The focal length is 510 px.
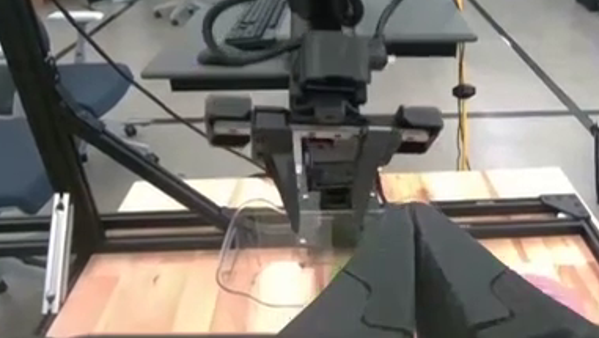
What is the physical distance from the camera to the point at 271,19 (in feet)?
3.751

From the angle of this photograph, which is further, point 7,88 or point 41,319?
point 7,88

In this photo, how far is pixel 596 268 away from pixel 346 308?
0.742m

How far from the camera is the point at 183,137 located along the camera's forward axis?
2.893 metres

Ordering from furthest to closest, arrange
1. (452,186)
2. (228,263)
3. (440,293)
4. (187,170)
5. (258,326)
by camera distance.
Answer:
1. (187,170)
2. (452,186)
3. (228,263)
4. (258,326)
5. (440,293)

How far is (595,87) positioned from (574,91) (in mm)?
186

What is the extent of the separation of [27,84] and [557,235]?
74.1cm

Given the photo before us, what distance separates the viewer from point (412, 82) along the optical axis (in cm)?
332.7

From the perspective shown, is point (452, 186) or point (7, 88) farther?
point (7, 88)

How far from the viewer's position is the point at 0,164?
1.581 m

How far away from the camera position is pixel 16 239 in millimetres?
804

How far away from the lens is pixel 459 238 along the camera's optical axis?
0.084m

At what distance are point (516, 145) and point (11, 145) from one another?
7.382ft

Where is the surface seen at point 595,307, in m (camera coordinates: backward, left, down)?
(-0.617, -0.378, 0.178)

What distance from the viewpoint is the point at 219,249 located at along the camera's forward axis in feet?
2.519

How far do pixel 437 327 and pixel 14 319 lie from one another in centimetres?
198.4

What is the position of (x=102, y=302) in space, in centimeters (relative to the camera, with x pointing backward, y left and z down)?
(-70.0, 25.0, 17.1)

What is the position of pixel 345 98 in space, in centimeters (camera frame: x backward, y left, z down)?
(-38.4, -3.6, -5.4)

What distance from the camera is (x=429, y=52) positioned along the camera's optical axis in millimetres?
1133

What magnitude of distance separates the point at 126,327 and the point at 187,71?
0.684m

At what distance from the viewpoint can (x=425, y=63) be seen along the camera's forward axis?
3.599 metres

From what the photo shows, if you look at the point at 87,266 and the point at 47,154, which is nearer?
the point at 47,154

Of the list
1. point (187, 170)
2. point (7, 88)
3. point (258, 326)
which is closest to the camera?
point (258, 326)
